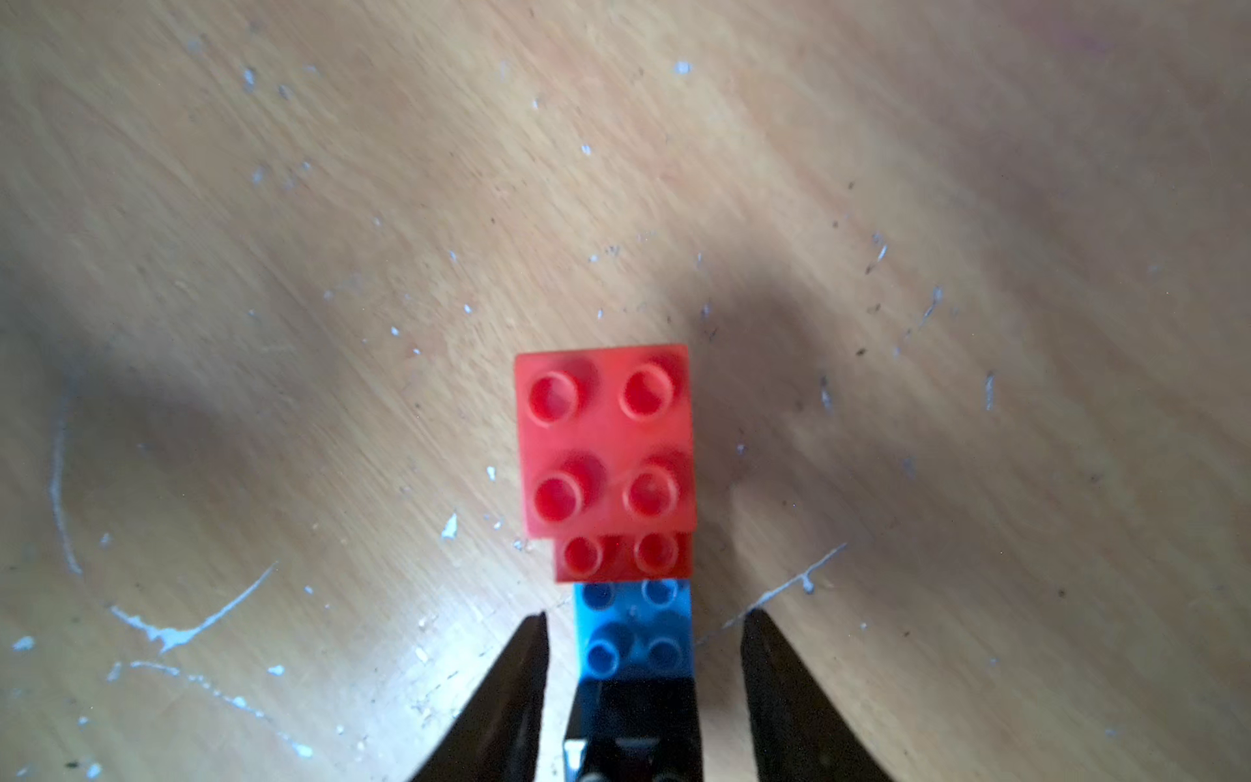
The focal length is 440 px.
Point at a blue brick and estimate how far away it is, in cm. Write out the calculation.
Location: (636, 642)
Endpoints: (577, 633), (691, 627)
Apparent size = √((691 - 577)² + (633 - 627)²) = 114 px
Actual size ≈ 2.5 cm
Depth = focal length × actual size / apparent size = 440 × 2.5 / 114 = 9.6 cm
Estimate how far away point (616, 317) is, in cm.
14.5
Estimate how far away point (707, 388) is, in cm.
14.2
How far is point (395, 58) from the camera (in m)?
0.155
